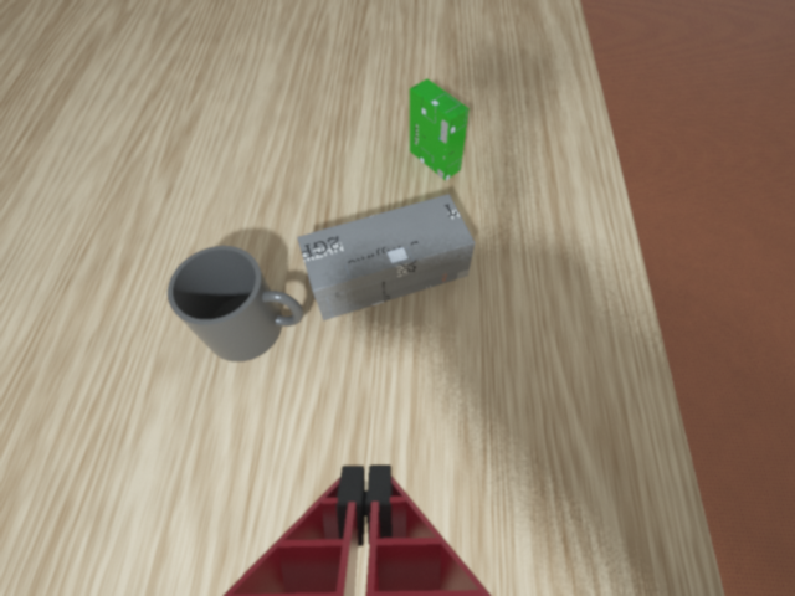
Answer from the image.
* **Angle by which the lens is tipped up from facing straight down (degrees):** 29°
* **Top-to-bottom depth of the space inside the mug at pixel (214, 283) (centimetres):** 8 cm
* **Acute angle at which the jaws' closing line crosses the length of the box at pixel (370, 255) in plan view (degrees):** 18°
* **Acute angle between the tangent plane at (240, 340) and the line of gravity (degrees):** 1°
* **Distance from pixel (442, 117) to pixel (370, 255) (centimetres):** 18 cm
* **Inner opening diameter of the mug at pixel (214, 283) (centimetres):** 7 cm
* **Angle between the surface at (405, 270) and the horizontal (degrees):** 89°
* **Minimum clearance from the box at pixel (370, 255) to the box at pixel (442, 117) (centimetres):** 7 cm
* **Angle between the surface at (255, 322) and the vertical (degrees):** 0°
